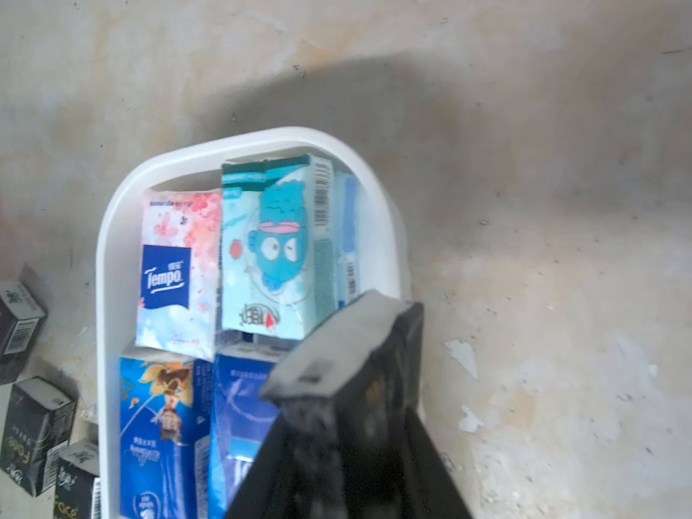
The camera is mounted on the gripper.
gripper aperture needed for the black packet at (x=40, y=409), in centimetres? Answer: 4.8 centimetres
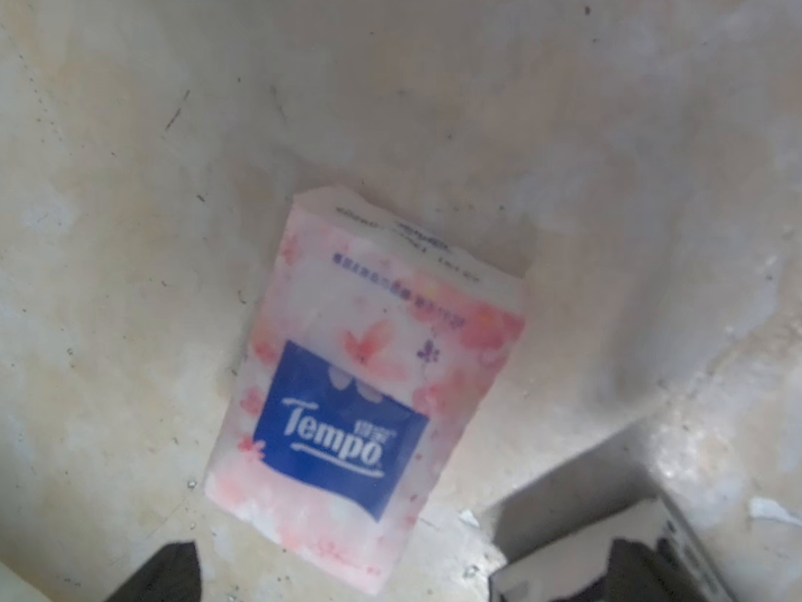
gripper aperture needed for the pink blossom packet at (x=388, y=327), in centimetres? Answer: 5.1 centimetres
